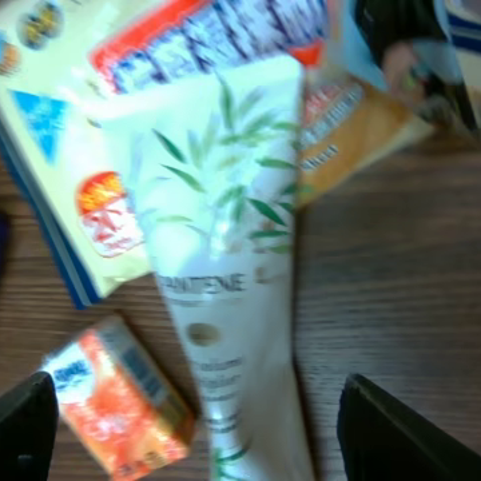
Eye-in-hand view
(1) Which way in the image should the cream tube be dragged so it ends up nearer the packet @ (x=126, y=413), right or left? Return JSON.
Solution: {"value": "left"}
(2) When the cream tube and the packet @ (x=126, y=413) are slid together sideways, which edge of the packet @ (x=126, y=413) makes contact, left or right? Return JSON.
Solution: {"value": "right"}
